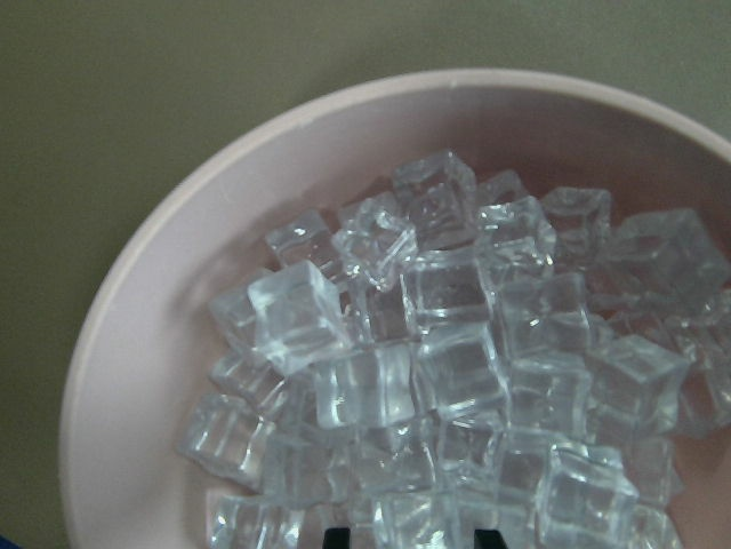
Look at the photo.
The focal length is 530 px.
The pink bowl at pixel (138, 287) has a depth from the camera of 13.0 centimetres.
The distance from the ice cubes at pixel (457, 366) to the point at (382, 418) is 2.7 centimetres.
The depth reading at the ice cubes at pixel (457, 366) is 15.9 centimetres.
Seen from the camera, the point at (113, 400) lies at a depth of 14.1 centimetres.
